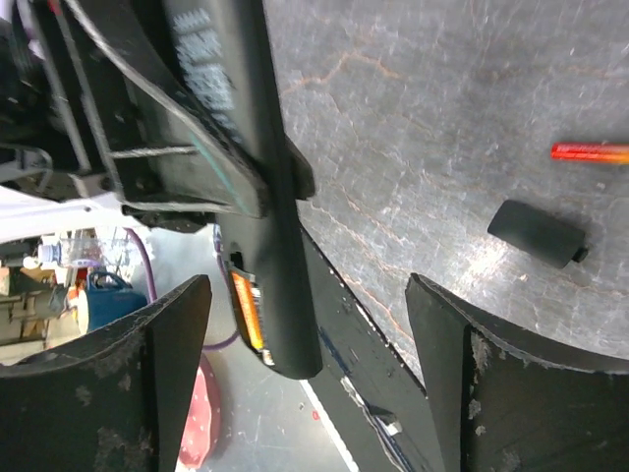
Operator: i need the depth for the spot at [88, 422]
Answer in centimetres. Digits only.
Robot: 6.8
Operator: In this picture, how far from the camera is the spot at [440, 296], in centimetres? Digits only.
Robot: 11.7
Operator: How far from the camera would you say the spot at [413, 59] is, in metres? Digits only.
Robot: 0.327
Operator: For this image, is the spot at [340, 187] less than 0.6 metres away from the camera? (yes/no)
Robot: yes
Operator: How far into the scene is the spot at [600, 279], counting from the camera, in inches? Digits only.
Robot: 9.1
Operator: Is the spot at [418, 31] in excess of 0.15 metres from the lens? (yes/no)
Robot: yes
